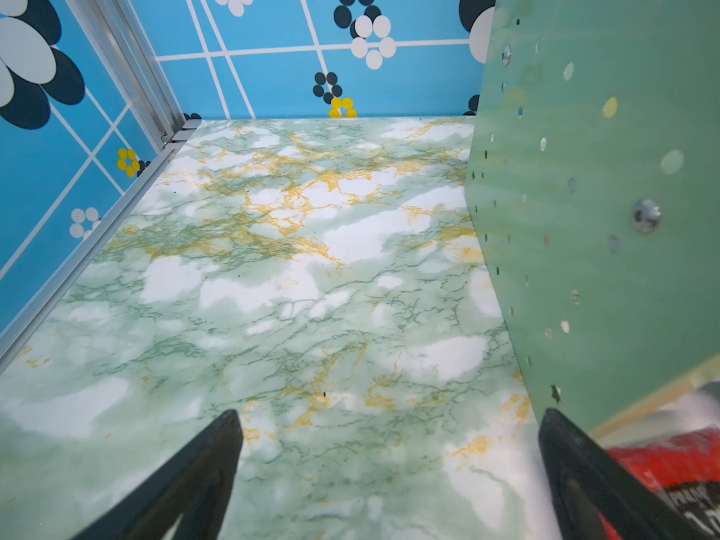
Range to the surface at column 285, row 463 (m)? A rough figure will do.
Roughly 0.16 m from the viewpoint.
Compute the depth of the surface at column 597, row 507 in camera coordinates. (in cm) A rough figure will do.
Somewhere near 7 cm.
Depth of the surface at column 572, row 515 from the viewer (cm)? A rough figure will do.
I'd estimate 8 cm.
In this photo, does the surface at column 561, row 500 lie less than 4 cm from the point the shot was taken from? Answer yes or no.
No
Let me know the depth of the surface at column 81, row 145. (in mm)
The depth is 340 mm.
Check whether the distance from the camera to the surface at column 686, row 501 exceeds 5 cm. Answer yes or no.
Yes
